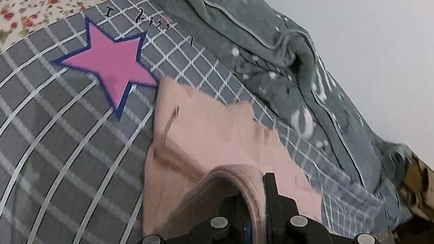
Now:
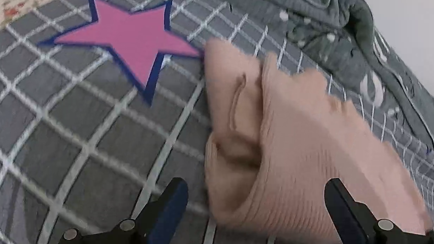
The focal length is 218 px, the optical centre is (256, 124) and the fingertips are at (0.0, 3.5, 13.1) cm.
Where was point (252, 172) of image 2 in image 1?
[178, 176]
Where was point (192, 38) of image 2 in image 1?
[154, 69]
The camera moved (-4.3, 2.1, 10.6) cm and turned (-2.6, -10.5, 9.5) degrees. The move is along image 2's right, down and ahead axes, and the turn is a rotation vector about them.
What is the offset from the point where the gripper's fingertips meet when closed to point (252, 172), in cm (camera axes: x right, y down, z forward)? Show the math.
Same point in image 1: (178, 176)
Lens distortion: too large to triangulate
Estimated depth ≈ 14.3 cm
Right of the camera = (x - centre x) * depth / focal length = (252 - 256) * 14.3 / 218 = -0.3 cm
Down from the camera = (y - centre y) * depth / focal length = (172 - 124) * 14.3 / 218 = 3.1 cm
From the fingertips = (right, down, depth) - fingertips = (-0.3, 3.1, 14.3) - (0.0, 3.5, 13.1) = (-0.3, -0.4, 1.2) cm
If I closed now, would that point be between the fingertips? maybe
